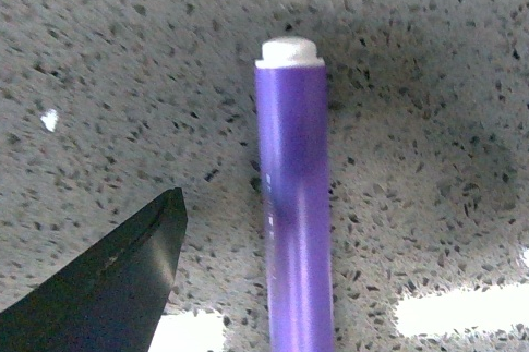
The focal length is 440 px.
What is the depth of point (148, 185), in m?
0.11
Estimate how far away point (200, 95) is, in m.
0.10
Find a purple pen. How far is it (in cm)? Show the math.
Position in the image: (289, 71)
Edge pixels: (264, 204), (328, 203)
Apparent size = sqrt((328 - 264)^2 + (204 - 203)^2) = 64 px
Physical size ≈ 1.4 cm
Distance = focal length * physical size / apparent size = 440 * 1.4 / 64 = 9.6 cm
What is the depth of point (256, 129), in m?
0.10
